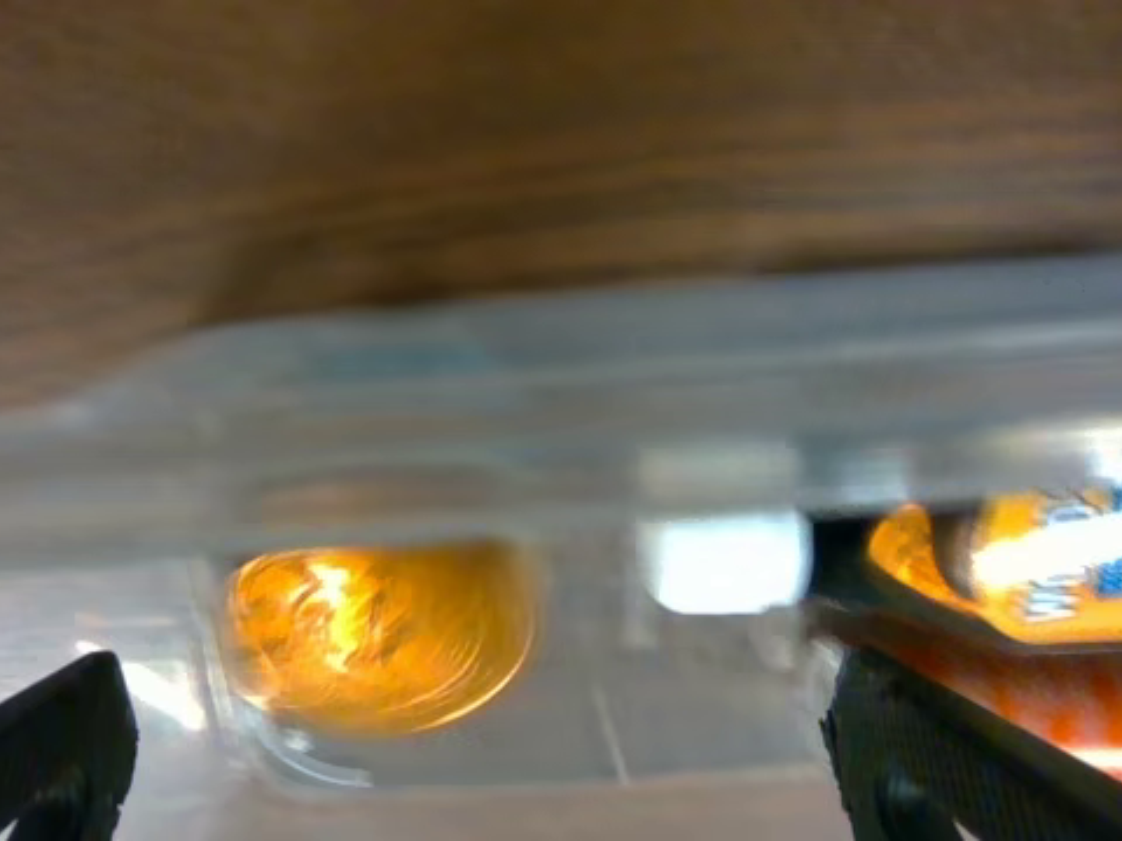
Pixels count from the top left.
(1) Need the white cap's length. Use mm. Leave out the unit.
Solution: 26
